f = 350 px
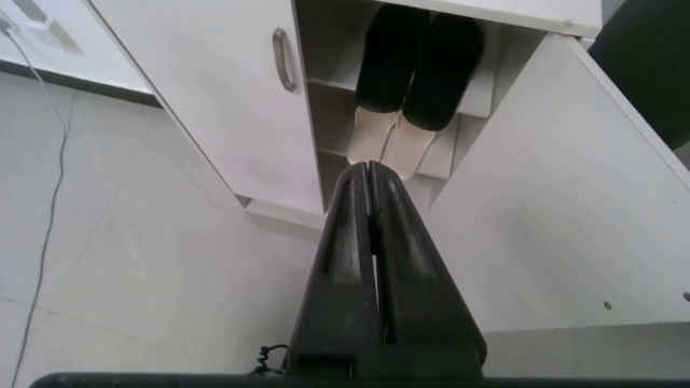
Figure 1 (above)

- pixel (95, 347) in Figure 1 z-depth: 1068 mm.
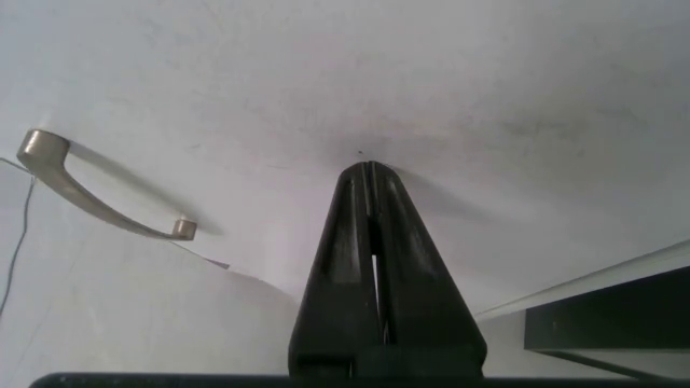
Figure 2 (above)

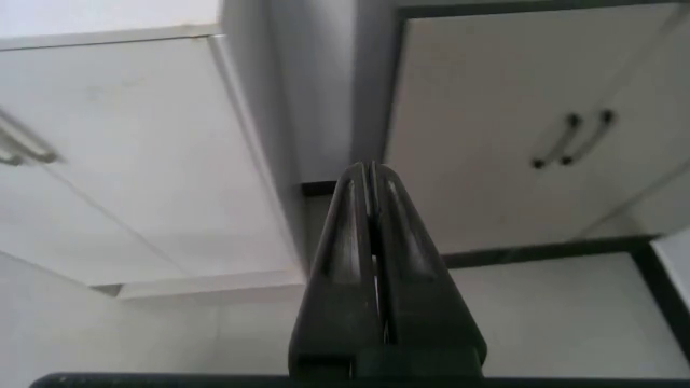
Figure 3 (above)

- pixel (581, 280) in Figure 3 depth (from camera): 1058 mm.
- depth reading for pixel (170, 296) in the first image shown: 1096 mm.
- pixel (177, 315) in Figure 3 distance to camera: 1010 mm.
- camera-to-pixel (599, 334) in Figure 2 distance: 489 mm.
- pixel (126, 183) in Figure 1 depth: 1223 mm.
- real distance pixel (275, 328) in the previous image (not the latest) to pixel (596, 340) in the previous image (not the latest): 641 mm.
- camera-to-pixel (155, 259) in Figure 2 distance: 971 mm.
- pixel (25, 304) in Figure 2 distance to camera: 994 mm.
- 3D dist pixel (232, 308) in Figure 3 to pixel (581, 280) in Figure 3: 1045 mm.
